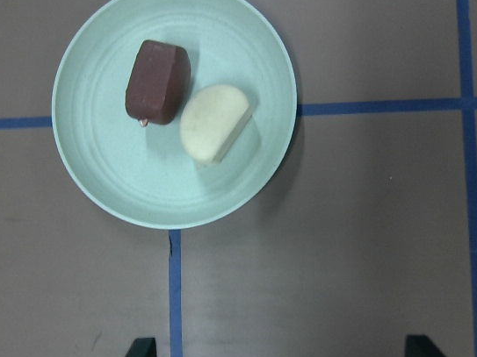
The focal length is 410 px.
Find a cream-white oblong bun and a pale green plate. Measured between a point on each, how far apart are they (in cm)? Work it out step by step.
Cream-white oblong bun: at (215, 115), depth ≈ 30.5 cm
Pale green plate: at (135, 170), depth ≈ 34.4 cm
Offset across the image ≈ 8.1 cm
Depth offset = 34.4 − 30.5 = 3.9 cm
Distance = √(offset across the image² + depth offset²) = √(8.1² + 3.9²) = 9.0 cm
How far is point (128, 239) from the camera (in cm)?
34.6
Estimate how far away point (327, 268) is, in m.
0.329
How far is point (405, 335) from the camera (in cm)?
32.0
